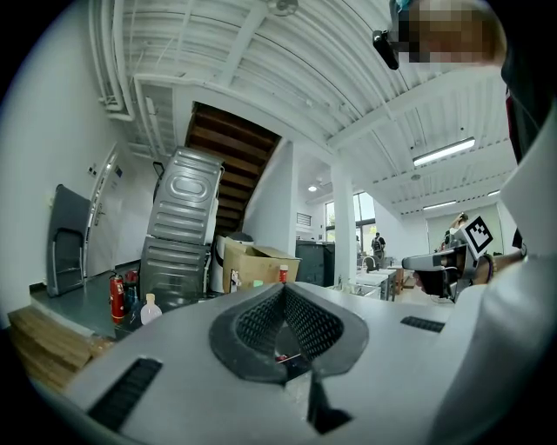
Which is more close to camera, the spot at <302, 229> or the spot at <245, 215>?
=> The spot at <245, 215> is nearer the lens.
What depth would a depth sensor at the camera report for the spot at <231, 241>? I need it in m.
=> 1.30 metres or so.
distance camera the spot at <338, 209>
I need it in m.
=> Roughly 1.88 metres.
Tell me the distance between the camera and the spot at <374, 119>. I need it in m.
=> Close to 1.21 metres.
